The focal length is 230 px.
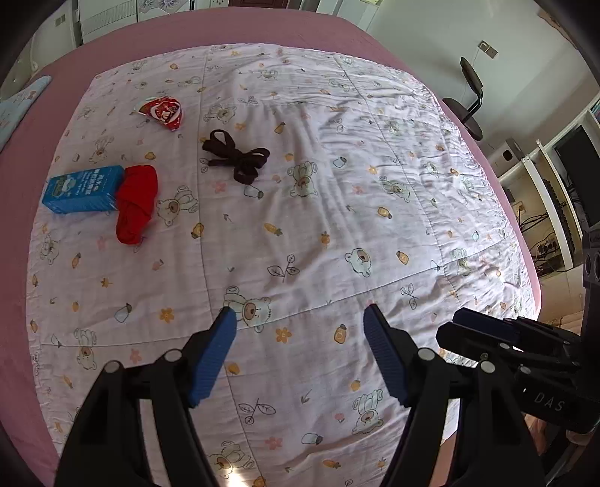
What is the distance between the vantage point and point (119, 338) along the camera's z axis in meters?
0.192

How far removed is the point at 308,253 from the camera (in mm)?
278

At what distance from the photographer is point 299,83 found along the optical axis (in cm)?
40.6

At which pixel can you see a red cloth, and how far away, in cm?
[135,204], 21.2 cm

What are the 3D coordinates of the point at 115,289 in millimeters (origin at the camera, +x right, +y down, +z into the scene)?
(-222, 45, 209)

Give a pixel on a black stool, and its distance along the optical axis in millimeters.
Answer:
(463, 114), 1011 millimeters

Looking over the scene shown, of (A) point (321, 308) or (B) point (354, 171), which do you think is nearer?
(A) point (321, 308)

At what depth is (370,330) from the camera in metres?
0.107

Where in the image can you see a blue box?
(83,189)

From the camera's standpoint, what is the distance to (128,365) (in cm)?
18.4

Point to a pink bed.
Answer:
(22, 195)

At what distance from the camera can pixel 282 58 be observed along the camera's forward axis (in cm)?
42.9

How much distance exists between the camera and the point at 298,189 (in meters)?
0.306

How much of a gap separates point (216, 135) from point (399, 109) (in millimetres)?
441

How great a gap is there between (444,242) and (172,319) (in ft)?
1.377

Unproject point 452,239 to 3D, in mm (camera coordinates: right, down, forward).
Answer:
(274, -22, 349)

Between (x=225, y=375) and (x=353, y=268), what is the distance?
7.77 inches

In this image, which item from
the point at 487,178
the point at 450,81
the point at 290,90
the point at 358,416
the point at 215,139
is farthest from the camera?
the point at 450,81

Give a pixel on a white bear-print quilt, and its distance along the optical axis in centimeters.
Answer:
(337, 232), 29.6 centimeters

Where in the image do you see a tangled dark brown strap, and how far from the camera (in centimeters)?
(237,157), 29.2 centimeters

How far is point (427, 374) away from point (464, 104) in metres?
2.110

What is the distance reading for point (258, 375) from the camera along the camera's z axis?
0.715 feet

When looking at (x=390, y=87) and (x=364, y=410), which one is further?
(x=390, y=87)
